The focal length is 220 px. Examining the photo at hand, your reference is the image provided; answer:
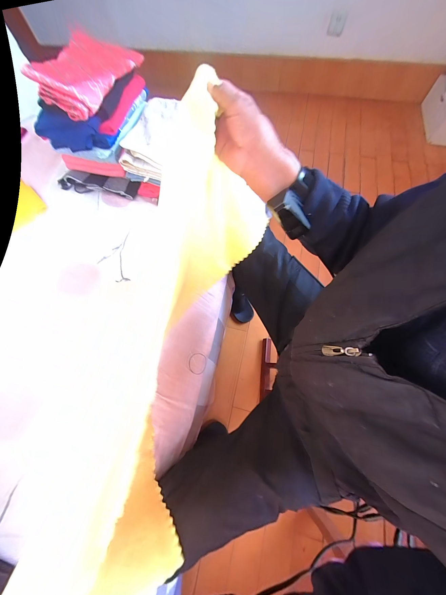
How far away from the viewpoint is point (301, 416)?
37.5 cm

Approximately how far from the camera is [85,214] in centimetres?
61.7

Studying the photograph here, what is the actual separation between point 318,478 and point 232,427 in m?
0.485

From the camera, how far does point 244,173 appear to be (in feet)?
1.057

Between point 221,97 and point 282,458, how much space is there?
1.836 feet

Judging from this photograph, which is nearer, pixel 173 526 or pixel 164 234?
pixel 173 526

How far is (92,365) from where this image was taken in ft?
1.543

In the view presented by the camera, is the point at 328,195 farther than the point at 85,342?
No

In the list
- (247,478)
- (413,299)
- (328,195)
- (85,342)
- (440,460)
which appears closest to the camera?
(440,460)

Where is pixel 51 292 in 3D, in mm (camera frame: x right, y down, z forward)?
(-401, -11, 516)

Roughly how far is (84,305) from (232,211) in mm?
390

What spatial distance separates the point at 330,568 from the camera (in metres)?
0.239

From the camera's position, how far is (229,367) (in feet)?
3.040

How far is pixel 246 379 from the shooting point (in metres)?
0.900

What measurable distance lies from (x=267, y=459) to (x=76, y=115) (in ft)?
2.568

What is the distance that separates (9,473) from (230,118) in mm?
676

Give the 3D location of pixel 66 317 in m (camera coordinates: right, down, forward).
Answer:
(-0.353, 0.044, 0.499)

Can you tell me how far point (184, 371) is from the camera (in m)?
0.477

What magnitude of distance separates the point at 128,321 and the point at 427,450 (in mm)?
502

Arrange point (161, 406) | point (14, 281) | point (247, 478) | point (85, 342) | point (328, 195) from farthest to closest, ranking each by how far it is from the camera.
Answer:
point (14, 281) → point (85, 342) → point (161, 406) → point (247, 478) → point (328, 195)

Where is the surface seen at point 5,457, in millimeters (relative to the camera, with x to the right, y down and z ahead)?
(-393, 289, 399)

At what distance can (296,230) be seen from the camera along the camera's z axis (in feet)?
1.038
